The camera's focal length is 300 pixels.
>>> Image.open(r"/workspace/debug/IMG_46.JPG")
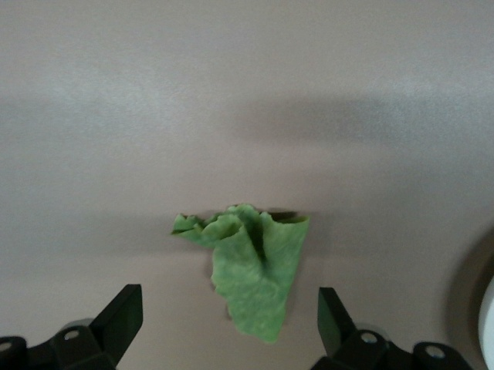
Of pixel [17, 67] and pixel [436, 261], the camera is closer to pixel [17, 67].
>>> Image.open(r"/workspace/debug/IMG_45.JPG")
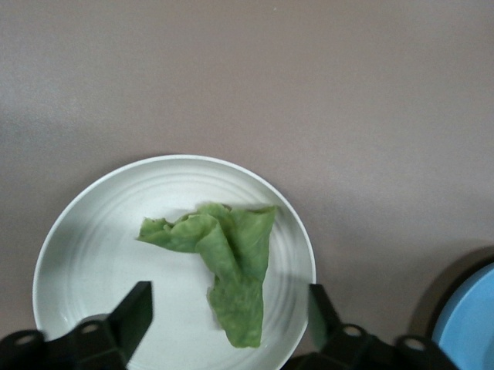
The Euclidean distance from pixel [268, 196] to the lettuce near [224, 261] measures 5.7 cm.
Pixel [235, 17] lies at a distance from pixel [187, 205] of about 14.8 cm.
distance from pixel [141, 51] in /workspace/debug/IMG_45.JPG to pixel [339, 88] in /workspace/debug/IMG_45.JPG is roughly 15.9 cm
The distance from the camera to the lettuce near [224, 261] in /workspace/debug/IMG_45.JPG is 21.3 cm.
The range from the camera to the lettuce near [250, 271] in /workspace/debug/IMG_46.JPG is 22.9 cm.
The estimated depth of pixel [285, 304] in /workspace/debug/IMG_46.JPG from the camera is 23.9 cm.
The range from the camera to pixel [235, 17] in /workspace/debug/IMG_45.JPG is 22.8 cm.
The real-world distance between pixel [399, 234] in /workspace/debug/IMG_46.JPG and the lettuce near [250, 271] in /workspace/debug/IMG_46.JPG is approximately 12.5 cm.
